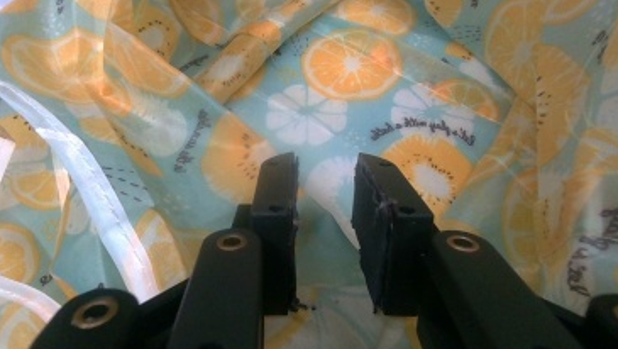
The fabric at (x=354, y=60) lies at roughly 0.204 m from the camera.
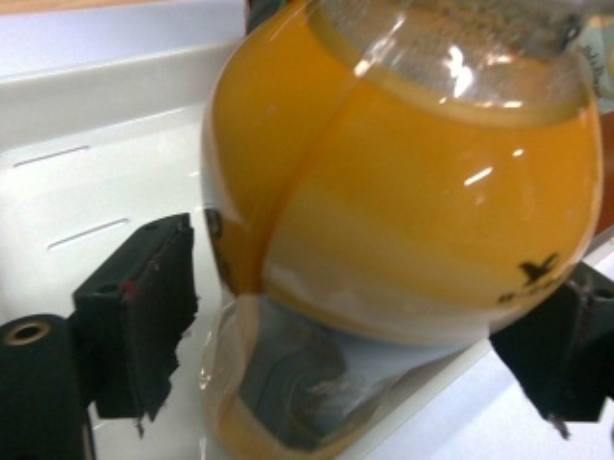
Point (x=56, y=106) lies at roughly 0.200 m from the camera.
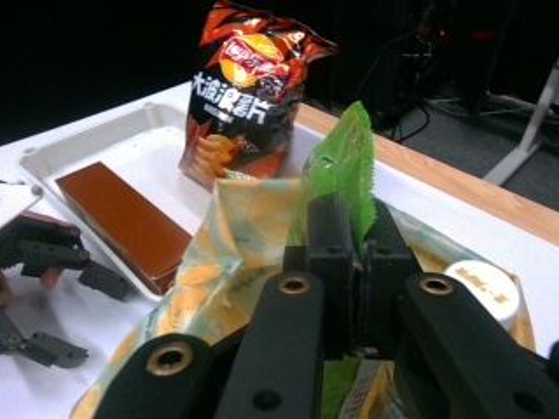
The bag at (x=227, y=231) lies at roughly 0.256 m from the camera.
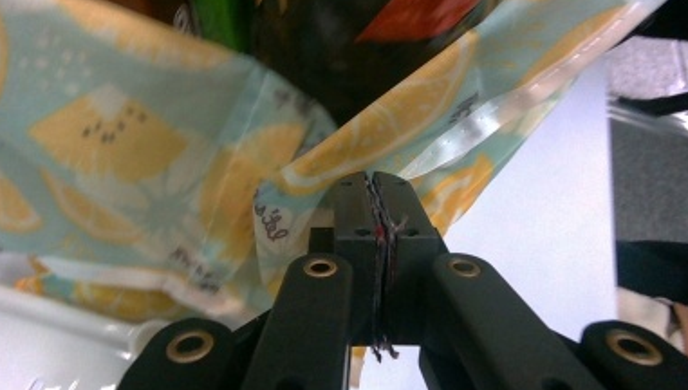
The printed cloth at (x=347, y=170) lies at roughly 0.118 m from the camera.
